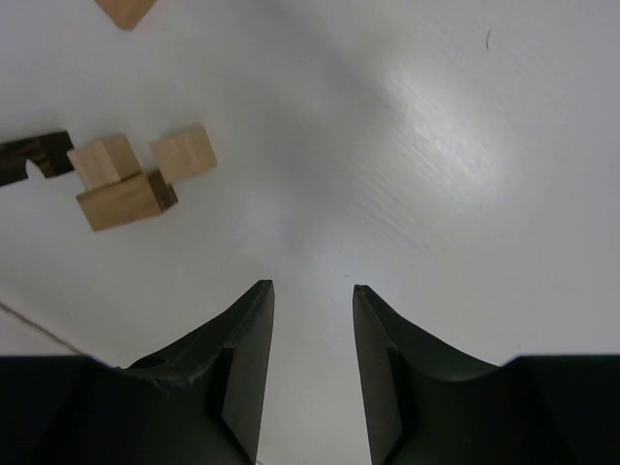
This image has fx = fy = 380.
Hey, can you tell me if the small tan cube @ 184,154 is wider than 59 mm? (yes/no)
No.

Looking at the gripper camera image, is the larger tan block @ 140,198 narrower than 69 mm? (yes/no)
Yes.

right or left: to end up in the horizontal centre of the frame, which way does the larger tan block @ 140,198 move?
right

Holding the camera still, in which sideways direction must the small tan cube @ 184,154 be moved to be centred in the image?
right

